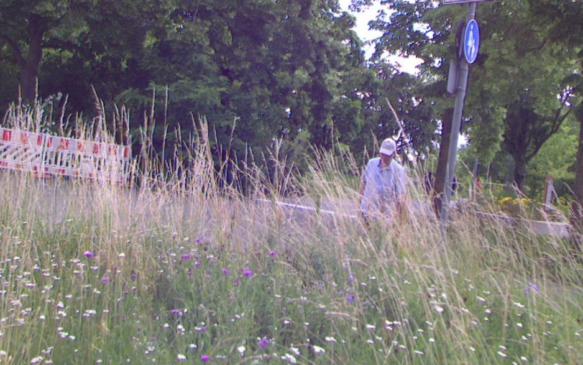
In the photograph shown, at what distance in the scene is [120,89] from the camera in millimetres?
17292

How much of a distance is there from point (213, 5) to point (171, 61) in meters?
2.12

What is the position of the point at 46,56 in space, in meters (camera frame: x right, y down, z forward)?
(-7.54, -3.72, 18.44)

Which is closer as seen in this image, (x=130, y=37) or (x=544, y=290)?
(x=544, y=290)

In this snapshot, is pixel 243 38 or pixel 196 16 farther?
pixel 243 38

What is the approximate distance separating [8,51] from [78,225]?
1533 centimetres

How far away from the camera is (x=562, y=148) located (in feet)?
146

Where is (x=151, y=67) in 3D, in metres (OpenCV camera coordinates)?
(-3.85, -3.03, 16.54)

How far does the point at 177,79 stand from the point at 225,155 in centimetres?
248

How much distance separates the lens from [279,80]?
22.6 metres

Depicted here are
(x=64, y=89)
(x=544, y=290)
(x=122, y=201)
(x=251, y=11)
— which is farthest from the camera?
(x=64, y=89)

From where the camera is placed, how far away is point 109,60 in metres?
20.1

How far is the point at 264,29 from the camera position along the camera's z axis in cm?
1812

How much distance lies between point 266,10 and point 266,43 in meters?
1.12

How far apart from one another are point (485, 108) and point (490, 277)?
12524 mm

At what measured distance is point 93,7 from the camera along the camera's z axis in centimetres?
1618

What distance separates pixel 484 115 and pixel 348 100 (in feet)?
72.1

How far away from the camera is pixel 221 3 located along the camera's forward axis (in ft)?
56.1

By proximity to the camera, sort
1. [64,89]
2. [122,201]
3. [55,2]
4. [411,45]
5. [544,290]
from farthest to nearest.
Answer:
[64,89] > [411,45] > [55,2] > [544,290] > [122,201]

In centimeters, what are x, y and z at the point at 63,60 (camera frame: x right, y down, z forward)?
(-789, -407, 2082)

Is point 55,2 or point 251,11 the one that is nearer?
point 55,2

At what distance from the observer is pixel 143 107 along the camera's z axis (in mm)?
19259

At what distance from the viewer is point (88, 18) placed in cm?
1624
